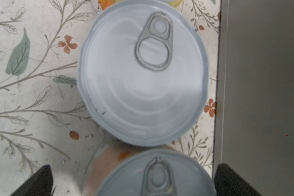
- how far forward must the claw go to be level with the white-lidded can near (142, 74)
Reply in plain English.
- The white-lidded can near (142, 74) is 0.022 m ahead.
- What horizontal-and-vertical displacement aligns the gripper with the white-lidded can near (142, 74)? Reply in plain English.
- Go 0.006 m to the right and 0.047 m up.
